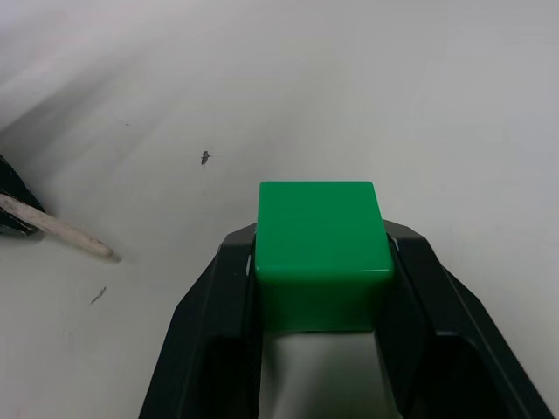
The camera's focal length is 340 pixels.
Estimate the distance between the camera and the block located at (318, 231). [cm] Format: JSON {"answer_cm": 7.5}
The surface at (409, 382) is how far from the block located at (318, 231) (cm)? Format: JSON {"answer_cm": 3.4}
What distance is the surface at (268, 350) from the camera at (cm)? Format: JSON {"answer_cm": 8.7}
